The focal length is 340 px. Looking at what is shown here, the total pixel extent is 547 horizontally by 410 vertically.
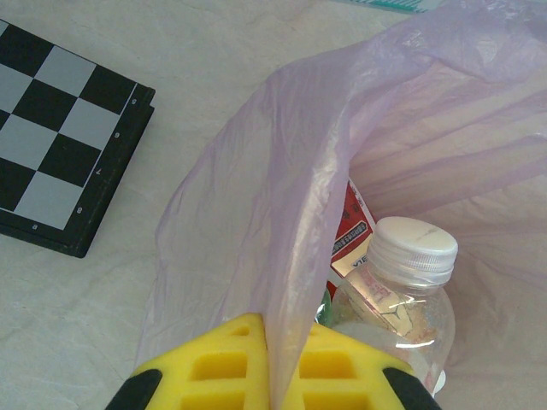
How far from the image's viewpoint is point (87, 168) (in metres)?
0.31

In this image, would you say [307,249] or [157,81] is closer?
[307,249]

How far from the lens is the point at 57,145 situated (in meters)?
0.30

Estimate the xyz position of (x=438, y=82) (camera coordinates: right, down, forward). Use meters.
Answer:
(0.092, -0.067, 0.180)

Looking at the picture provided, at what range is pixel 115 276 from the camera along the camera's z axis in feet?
1.10

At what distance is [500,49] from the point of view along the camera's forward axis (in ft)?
0.52

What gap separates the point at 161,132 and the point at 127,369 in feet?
0.81

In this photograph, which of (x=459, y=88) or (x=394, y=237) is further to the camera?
(x=459, y=88)

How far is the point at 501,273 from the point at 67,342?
1.246ft

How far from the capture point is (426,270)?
158 millimetres

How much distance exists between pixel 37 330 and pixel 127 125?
0.21 meters

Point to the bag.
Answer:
(282, 213)

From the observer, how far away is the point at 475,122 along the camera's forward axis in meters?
0.21

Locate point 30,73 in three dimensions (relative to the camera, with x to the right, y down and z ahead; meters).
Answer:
(-0.220, -0.123, 0.306)

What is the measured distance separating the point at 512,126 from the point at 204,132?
298 mm

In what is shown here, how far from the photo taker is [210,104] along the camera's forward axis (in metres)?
0.41

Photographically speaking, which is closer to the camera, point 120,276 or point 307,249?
point 307,249

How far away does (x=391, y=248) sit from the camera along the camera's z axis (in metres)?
0.16
